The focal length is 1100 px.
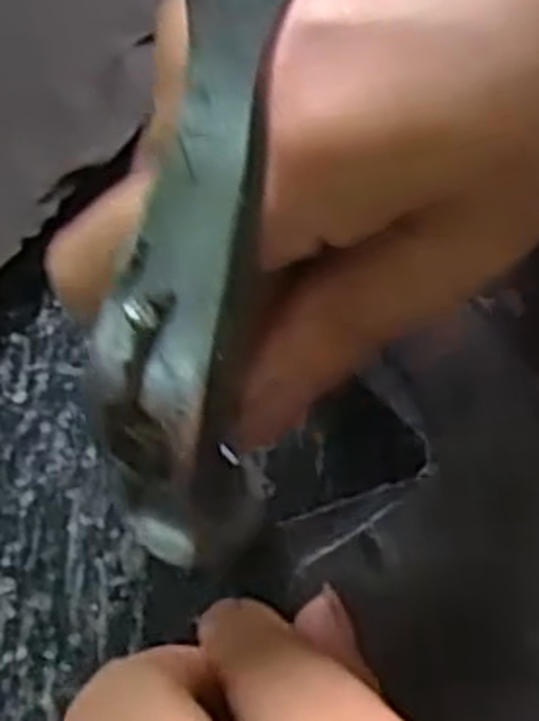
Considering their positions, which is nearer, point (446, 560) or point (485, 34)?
point (485, 34)

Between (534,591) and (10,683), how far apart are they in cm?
10.7

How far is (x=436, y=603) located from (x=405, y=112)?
108 mm

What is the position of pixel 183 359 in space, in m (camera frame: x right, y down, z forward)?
(-0.012, 0.000, 0.161)

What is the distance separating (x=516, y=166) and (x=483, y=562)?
0.091 meters

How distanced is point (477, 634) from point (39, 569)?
0.304 ft

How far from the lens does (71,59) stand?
0.924ft

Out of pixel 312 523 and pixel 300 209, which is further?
pixel 312 523

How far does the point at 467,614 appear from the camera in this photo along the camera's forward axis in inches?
8.78

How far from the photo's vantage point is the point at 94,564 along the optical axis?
239mm

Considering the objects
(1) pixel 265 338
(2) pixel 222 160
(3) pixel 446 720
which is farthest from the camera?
(3) pixel 446 720

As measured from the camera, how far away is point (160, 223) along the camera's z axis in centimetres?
15.5

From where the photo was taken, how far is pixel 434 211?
17.2 cm

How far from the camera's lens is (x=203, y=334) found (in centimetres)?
15.9

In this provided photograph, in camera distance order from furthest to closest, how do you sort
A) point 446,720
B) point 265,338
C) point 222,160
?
point 446,720 > point 265,338 > point 222,160

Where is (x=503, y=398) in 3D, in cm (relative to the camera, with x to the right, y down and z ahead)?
(5.1, 0.8, 23.8)

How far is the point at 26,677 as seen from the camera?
0.231 metres

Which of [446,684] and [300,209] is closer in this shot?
[300,209]

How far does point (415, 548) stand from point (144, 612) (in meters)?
0.058

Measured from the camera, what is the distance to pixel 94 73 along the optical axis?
280mm

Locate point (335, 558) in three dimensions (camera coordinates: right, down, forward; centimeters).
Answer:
(1.4, 4.0, 22.9)

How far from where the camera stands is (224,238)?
0.153 metres
